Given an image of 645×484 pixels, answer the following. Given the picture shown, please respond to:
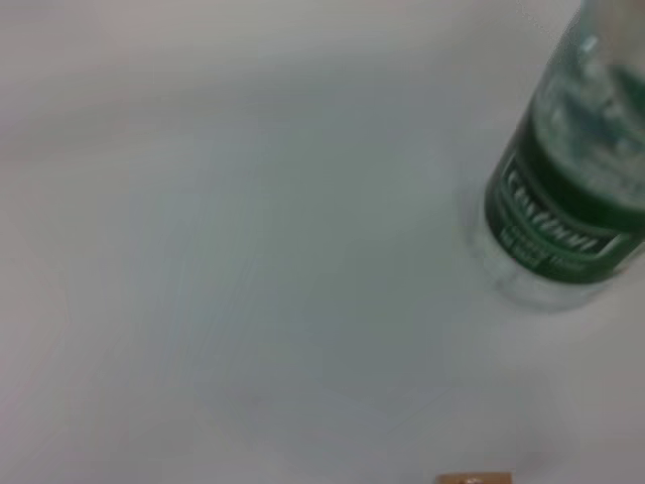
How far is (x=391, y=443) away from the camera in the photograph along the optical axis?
0.721 feet

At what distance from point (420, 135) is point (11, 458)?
0.20 m

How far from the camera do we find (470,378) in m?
0.23

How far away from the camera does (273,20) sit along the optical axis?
0.30 metres

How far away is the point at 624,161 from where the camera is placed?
15.9 cm

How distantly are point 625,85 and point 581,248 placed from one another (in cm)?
6.1

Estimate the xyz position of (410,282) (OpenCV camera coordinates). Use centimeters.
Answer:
(3.3, 1.6, 24.5)

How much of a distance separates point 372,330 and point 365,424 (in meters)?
0.04

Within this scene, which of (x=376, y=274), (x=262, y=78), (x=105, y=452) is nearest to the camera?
(x=105, y=452)

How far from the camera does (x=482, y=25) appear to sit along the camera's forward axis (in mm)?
302

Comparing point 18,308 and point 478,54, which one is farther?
point 478,54

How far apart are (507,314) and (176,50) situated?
19.0 cm

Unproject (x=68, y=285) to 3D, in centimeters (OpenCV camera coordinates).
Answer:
(-10.1, 1.6, 23.8)

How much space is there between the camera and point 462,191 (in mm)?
263

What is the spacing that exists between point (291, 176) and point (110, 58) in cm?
10.4

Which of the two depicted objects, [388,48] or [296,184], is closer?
[296,184]

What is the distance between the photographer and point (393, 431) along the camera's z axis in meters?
0.22

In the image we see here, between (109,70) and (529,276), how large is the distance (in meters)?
0.20

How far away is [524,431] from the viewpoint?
0.734 ft

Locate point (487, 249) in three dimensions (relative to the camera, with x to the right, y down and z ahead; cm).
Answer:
(6.0, 0.2, 23.4)

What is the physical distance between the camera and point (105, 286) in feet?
0.78

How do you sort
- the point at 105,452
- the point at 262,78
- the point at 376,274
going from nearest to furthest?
the point at 105,452, the point at 376,274, the point at 262,78

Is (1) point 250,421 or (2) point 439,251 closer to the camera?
(1) point 250,421
